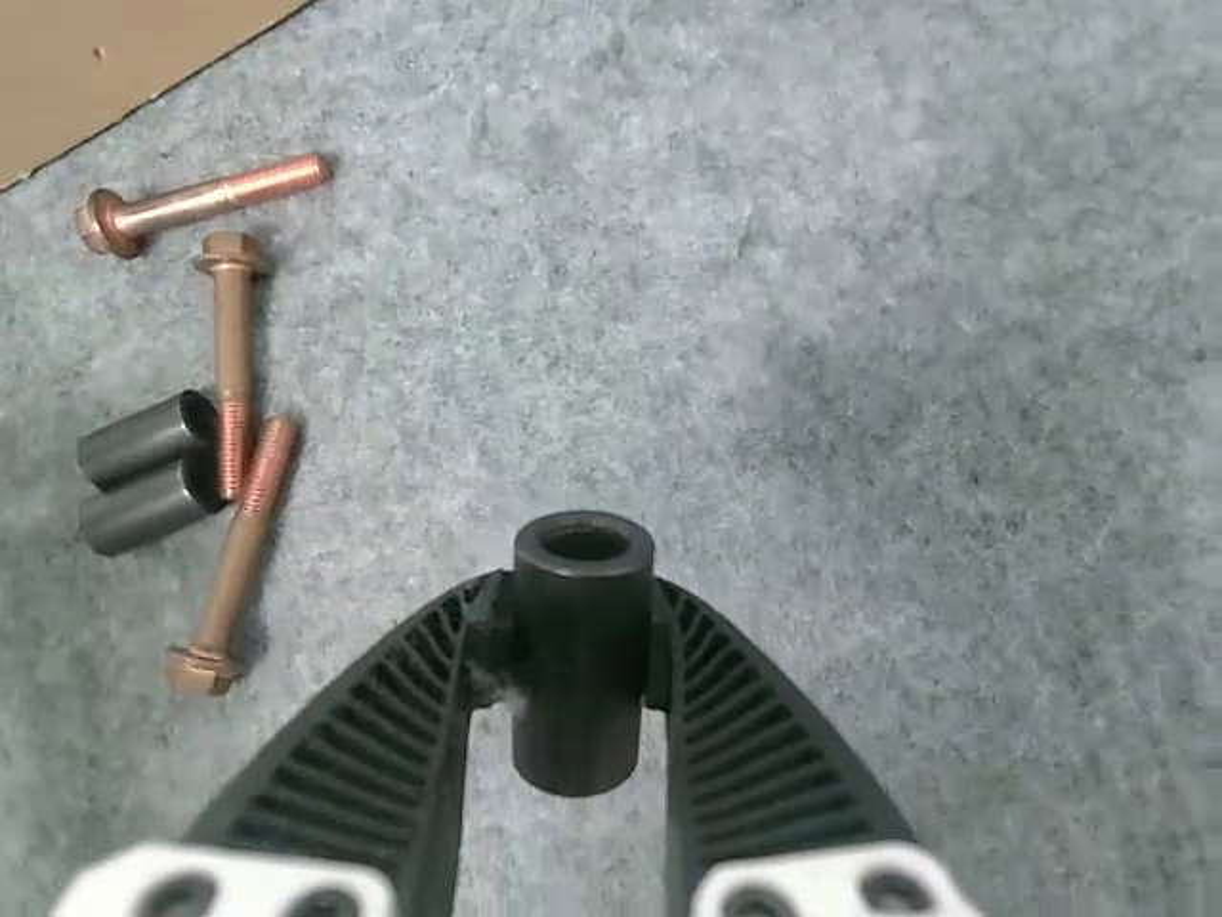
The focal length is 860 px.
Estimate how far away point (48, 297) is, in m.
0.269
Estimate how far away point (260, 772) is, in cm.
8.6
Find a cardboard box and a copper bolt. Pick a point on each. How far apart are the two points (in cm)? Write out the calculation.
Cardboard box: pixel (83, 62), depth ≈ 24.9 cm
Copper bolt: pixel (111, 224), depth ≈ 25.2 cm
Difference in the image plane ≈ 4.7 cm
Depth difference = 25.2 − 24.9 = 0.3 cm
Straight-line distance = √(difference in the image plane² + depth difference²) = √(4.7² + 0.3²) = 4.7 cm
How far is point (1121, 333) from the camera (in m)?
0.205
